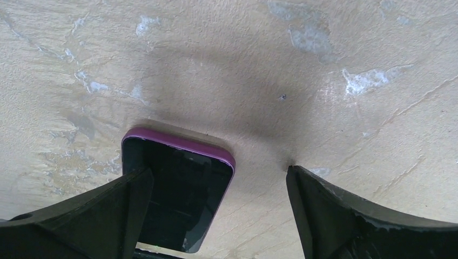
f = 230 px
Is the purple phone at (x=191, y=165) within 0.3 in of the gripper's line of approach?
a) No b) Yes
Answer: a
